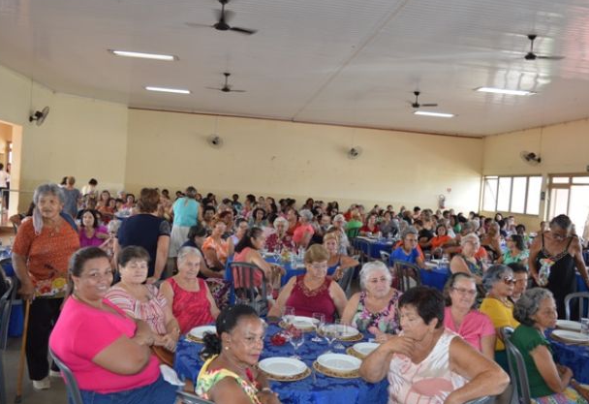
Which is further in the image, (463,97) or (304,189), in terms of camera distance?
(304,189)

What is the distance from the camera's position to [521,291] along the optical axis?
3.99 meters

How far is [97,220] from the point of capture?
591cm

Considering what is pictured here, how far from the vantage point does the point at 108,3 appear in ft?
19.4

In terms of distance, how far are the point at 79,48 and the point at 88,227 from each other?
13.1 feet

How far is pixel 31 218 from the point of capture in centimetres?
336

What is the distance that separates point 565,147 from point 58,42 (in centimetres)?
1188

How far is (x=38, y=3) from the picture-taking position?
6104 millimetres

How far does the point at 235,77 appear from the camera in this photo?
375 inches

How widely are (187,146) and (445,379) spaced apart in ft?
44.3

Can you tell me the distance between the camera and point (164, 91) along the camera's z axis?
38.2ft

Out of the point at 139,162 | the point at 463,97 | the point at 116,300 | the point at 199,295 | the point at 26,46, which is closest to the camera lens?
the point at 116,300

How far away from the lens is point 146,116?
14.6m

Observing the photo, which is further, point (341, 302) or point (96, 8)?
point (96, 8)

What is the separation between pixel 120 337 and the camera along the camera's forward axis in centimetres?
216

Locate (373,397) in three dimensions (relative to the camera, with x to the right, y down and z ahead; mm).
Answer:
(405, 1005, 2415)

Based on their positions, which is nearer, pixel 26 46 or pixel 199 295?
pixel 199 295

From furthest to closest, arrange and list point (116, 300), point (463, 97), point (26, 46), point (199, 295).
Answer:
point (463, 97) > point (26, 46) > point (199, 295) > point (116, 300)

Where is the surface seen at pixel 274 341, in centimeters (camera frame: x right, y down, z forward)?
(-12, 83, 279)

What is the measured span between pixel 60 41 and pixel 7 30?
76 cm

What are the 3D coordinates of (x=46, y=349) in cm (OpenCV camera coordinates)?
(-187, 111, 350)

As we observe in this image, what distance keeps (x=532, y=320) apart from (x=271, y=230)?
15.8 feet

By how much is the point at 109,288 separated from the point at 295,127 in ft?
42.5
